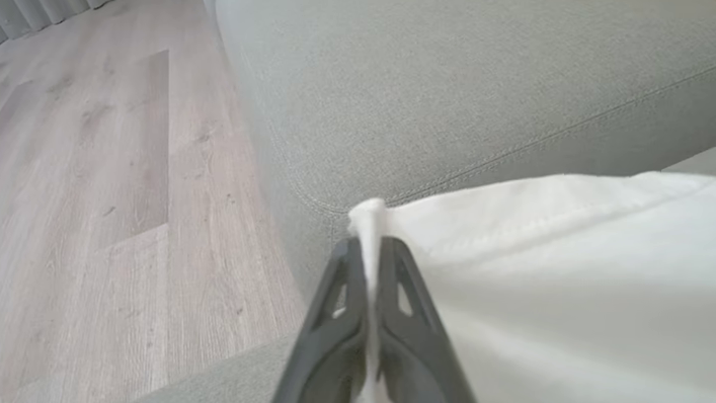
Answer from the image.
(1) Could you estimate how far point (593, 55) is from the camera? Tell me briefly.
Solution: Roughly 19.4 inches.
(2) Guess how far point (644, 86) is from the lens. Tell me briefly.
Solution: Around 18.2 inches.
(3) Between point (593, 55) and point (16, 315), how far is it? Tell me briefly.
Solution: Straight line: 43.9 inches.
